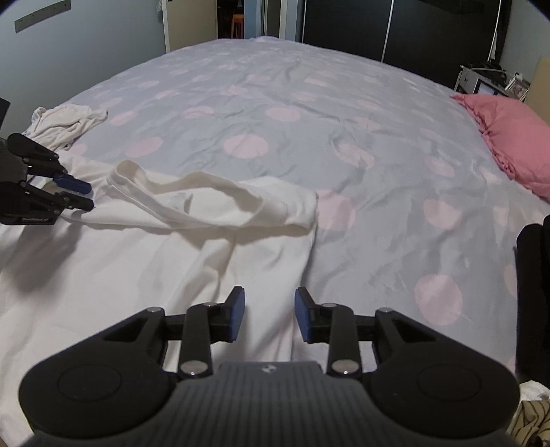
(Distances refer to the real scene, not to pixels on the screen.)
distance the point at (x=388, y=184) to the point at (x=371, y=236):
11.3 cm
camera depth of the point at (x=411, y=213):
30.9 cm
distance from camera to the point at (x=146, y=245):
25.7 cm
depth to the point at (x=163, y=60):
87.2 cm
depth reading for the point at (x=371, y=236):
28.1 cm
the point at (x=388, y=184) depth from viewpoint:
34.5 cm
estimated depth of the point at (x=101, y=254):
24.5 cm
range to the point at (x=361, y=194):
32.5 cm
